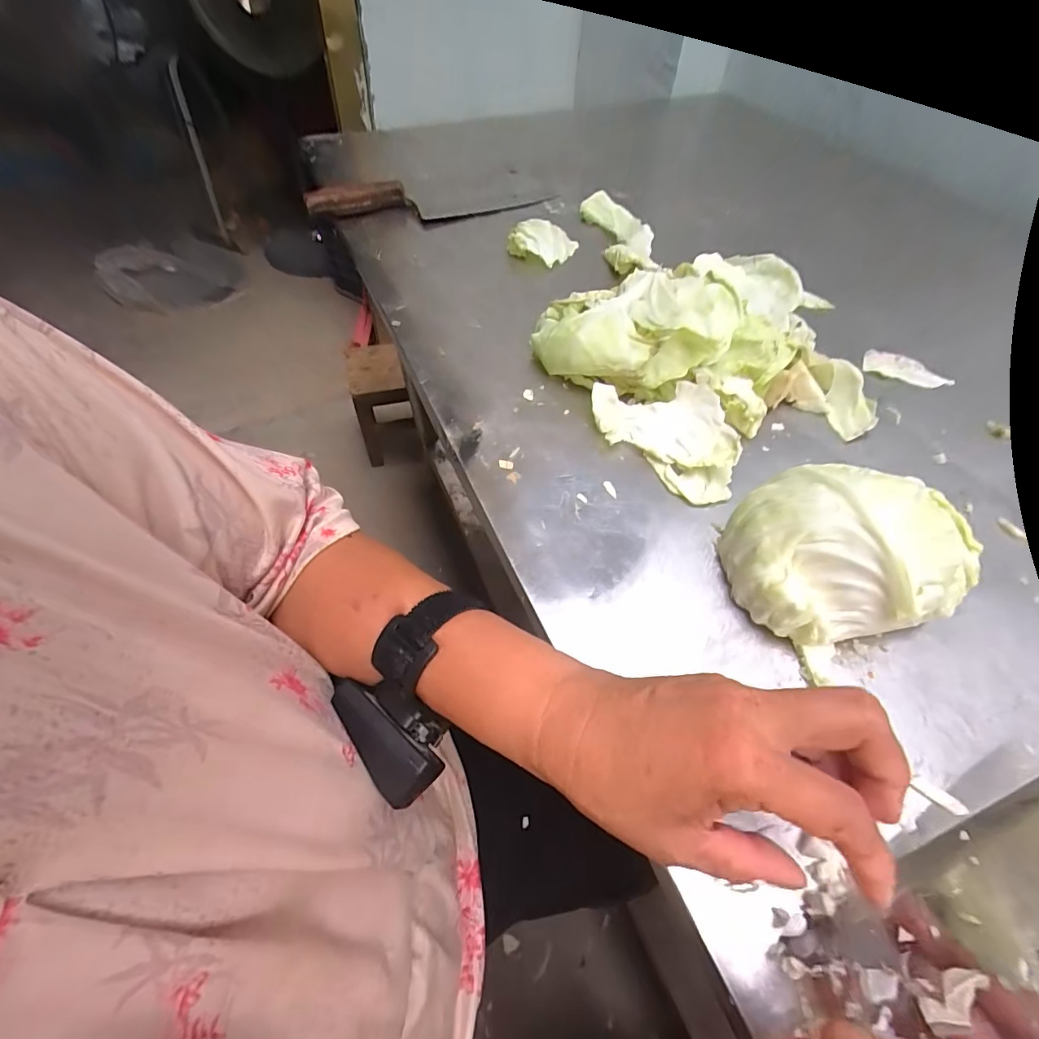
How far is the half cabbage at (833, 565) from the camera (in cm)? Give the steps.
Edges: (715, 549), (981, 547)
Real span ≈ 15.6 cm
Apparent span = √((981 − 715)² + (549 − 547)²) = 266 px
Focal length ≈ 470 px
Distance from the camera = focal length × real span / apparent span = 470 × 15.6 / 266 = 27.6 cm
